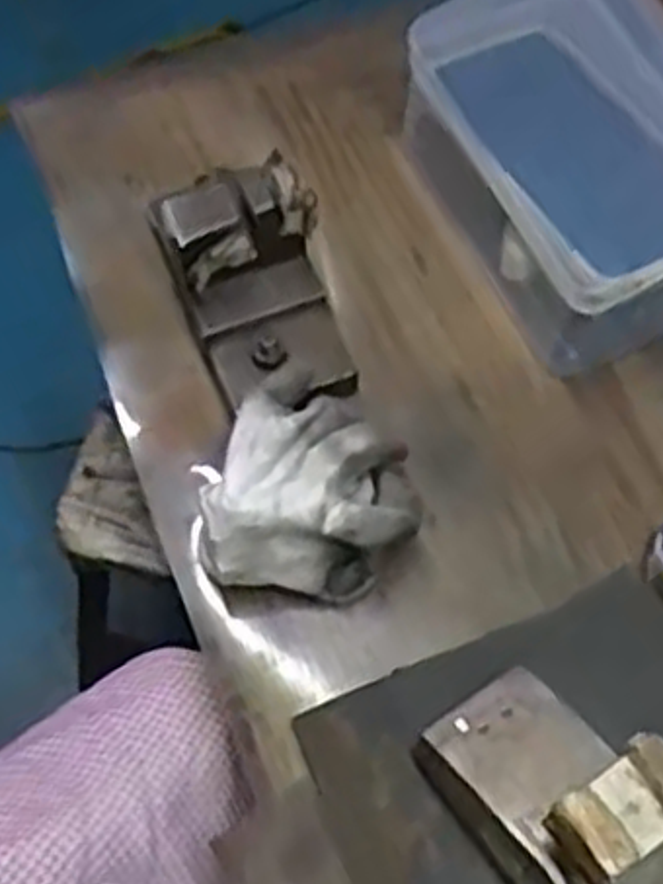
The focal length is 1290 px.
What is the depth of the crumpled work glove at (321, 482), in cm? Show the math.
Edges: (364, 416), (219, 586)
True span ≈ 9.8 cm
Span in pixels = √((364 - 219)² + (586 - 416)²) = 223 px
Depth = focal length × true span / span in pixels = 1290 × 9.8 / 223 = 56.7 cm
